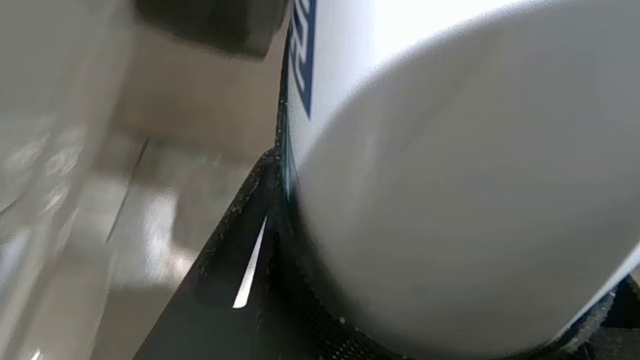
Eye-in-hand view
sensor-to-spot at pixel x=207, y=207 distance: 68.3 cm
viewer distance to the spot at pixel x=140, y=321: 60.9 cm
camera depth of the spot at pixel x=131, y=245: 64.6 cm
estimated depth of the spot at pixel x=252, y=149: 66.3 cm
depth reading for the spot at pixel x=220, y=161: 70.8 cm
farther one between the spot at pixel x=94, y=347 and the spot at pixel x=199, y=207: the spot at pixel x=199, y=207
